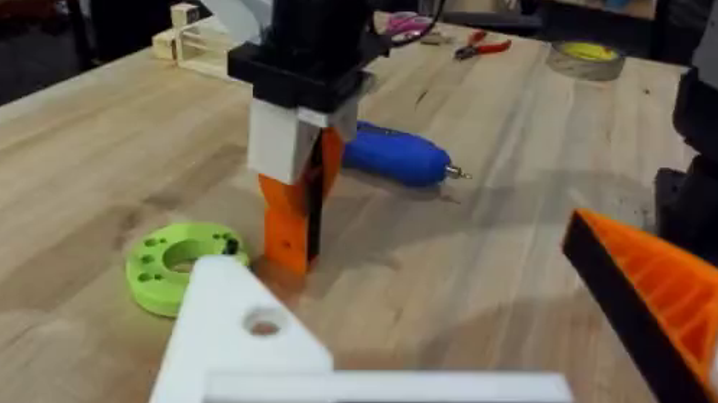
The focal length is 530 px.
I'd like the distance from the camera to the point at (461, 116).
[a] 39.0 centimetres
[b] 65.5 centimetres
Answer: b
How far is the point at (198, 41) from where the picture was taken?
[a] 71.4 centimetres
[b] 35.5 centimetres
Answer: a
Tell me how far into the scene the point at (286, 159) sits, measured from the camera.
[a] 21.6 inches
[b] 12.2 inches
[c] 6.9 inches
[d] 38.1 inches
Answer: b
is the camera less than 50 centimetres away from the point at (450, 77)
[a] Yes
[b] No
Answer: b
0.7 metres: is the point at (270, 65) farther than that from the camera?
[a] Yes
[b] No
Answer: b
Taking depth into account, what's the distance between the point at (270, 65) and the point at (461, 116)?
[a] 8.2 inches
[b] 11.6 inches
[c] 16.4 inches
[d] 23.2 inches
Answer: c
